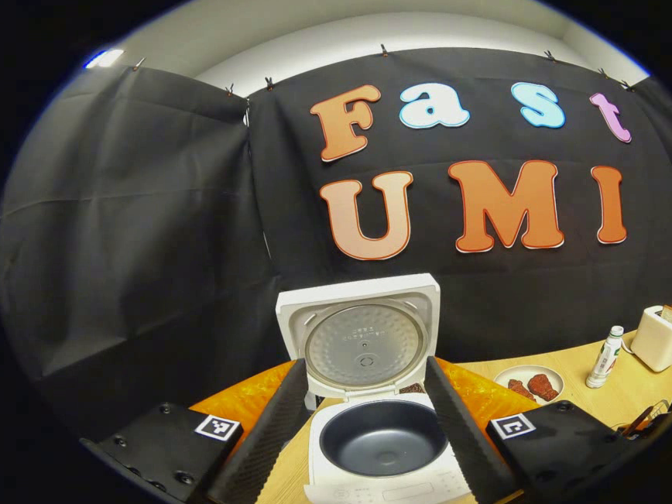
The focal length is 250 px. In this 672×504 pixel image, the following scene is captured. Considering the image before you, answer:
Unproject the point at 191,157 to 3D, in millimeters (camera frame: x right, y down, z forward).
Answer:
(-518, -378, 707)

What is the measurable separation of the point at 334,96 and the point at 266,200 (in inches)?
22.41

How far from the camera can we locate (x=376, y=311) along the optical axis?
33.8 centimetres

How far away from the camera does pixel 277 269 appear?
1.058 metres

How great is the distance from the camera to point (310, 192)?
36.09 inches

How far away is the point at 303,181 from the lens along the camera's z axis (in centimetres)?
92.1

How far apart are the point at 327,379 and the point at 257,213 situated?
0.823 meters

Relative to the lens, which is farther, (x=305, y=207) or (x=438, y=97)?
(x=305, y=207)

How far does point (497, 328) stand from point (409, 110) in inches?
34.74

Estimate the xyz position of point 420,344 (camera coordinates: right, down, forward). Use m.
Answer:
(0.131, 0.167, 0.352)

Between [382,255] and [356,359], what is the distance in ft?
1.611

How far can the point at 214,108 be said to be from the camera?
0.811m

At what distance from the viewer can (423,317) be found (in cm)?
33.4

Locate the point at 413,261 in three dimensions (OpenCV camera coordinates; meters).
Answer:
(0.243, 0.033, 0.754)

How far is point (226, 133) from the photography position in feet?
2.908

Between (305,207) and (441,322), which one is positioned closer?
(441,322)

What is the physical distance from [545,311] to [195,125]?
1.440 m

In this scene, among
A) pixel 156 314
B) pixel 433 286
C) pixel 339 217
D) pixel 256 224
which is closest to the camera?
pixel 433 286

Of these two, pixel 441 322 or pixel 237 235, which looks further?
pixel 237 235

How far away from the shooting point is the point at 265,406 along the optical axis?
0.087 meters

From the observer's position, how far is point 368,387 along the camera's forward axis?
39.1cm

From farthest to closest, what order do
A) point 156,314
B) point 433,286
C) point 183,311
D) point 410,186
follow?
point 410,186 > point 183,311 > point 156,314 > point 433,286

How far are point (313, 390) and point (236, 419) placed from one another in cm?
37.5
